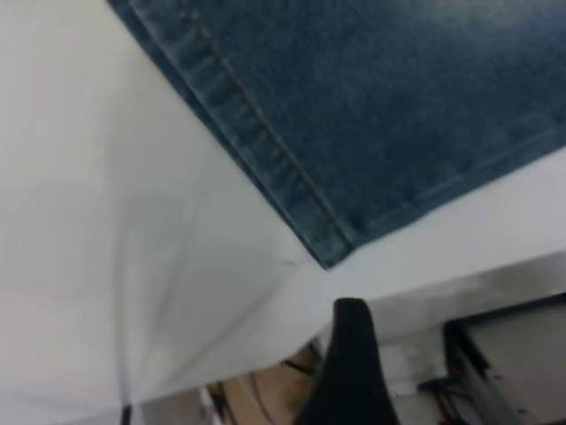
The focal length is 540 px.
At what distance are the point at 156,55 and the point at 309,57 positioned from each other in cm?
6.2

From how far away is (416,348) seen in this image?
64.5 cm

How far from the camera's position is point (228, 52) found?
22.1 cm

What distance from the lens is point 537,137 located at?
253 millimetres

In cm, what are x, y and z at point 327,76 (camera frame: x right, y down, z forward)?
(1.6, -6.0, 22.9)

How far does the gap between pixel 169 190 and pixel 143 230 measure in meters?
0.03

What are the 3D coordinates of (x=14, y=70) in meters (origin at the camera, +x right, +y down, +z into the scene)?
(-0.107, -0.058, 0.213)

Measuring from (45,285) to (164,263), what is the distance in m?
0.06

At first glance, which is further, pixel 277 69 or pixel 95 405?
pixel 95 405

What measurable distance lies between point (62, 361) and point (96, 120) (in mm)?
142

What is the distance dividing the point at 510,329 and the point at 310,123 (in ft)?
1.50

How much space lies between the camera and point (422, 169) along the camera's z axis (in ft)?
0.83

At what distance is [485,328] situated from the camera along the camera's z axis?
0.60 meters

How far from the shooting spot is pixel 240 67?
225mm

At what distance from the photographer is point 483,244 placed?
0.28m

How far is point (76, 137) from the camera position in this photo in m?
0.23

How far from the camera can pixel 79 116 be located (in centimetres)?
22.6

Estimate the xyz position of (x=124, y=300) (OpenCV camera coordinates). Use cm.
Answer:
(-8.5, 4.2, 28.1)

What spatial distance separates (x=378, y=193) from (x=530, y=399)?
0.38m
